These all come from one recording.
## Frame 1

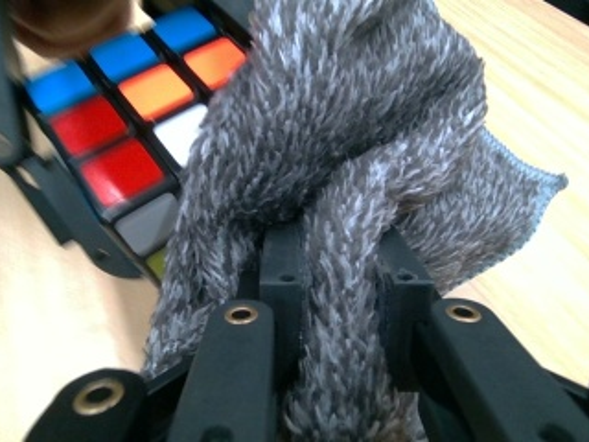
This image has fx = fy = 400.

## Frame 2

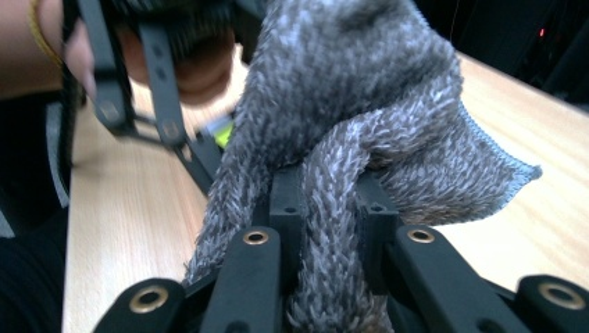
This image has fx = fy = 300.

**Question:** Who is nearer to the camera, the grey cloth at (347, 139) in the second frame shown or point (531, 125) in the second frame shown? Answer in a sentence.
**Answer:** The grey cloth at (347, 139) in the second frame shown is in front.

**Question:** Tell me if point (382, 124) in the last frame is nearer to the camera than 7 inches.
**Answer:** Yes.

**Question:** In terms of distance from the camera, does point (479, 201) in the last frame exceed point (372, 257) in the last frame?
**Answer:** Yes.

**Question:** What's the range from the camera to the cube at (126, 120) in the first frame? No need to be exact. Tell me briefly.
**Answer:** 5 inches or so.

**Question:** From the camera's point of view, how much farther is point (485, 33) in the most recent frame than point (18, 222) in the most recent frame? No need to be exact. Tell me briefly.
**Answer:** Looks like 39 inches.

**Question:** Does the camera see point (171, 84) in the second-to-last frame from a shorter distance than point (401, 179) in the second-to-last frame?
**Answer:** No.

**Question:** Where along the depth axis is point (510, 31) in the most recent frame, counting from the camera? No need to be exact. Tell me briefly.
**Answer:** About 53 inches.

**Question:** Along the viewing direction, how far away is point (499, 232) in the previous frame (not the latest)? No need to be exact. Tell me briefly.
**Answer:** Roughly 4 inches from the viewpoint.

